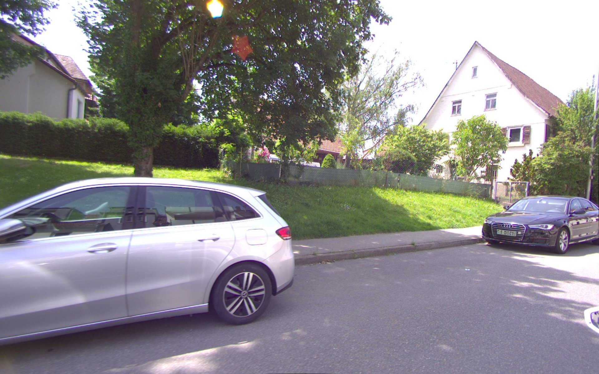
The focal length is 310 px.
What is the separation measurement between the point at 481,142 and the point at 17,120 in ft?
73.6

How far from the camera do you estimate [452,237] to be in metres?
8.76

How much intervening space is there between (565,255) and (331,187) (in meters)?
7.06

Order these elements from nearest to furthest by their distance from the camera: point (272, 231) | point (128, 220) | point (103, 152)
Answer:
1. point (128, 220)
2. point (272, 231)
3. point (103, 152)

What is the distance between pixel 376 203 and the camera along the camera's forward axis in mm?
11121

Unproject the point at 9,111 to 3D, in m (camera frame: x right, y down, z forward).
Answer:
(-16.19, -4.16, 17.00)

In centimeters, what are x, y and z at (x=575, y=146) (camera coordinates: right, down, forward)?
(1604, -244, 1800)

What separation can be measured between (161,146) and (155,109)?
6922 millimetres

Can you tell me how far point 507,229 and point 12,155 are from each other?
18438 millimetres

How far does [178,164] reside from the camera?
16.5 metres

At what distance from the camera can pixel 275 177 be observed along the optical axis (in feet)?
38.3

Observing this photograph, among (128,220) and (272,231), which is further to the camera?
(272,231)

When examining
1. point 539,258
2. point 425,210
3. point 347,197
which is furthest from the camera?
point 425,210

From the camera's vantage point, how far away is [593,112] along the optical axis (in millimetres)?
18965

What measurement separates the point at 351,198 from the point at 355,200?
0.19 metres

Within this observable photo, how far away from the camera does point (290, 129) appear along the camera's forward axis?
11.0m

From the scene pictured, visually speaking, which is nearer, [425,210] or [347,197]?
[347,197]

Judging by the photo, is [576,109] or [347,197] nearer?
[347,197]

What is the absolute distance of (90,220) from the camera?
12.7 ft

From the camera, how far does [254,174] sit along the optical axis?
1293 cm

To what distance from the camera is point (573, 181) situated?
18.9 m

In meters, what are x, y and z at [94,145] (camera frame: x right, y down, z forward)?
(-10.23, -2.11, 15.21)

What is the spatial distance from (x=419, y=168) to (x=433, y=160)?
118 cm
